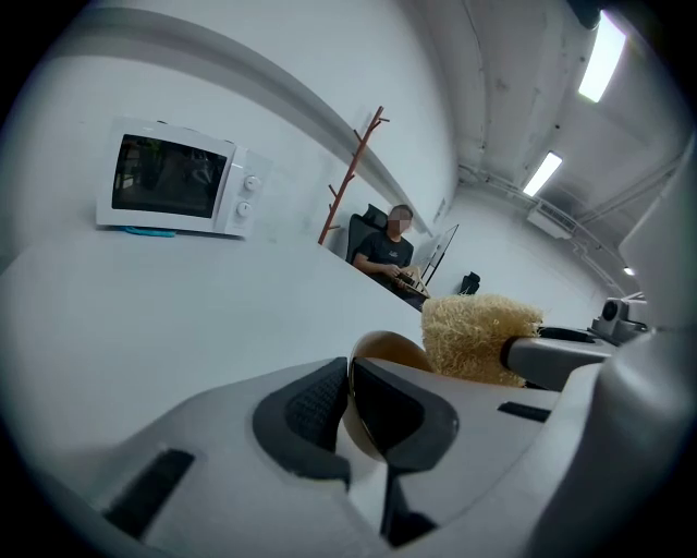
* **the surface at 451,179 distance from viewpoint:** 2785 mm
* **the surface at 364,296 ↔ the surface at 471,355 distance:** 388 mm
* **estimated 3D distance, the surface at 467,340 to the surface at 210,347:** 254 mm
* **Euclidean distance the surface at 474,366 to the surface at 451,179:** 3979 mm
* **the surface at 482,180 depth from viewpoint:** 2732 mm
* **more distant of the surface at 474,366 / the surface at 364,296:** the surface at 364,296
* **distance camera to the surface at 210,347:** 151 mm
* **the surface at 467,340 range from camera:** 96 mm
